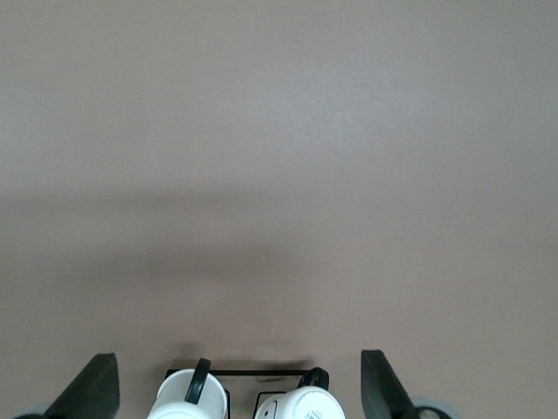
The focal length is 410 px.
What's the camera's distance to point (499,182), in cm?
58.9 cm
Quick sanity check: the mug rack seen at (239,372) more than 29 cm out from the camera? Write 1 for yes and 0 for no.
1
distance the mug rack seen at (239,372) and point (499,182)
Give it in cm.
47.0 cm
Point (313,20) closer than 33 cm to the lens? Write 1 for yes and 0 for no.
0
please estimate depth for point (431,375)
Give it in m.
0.633 m
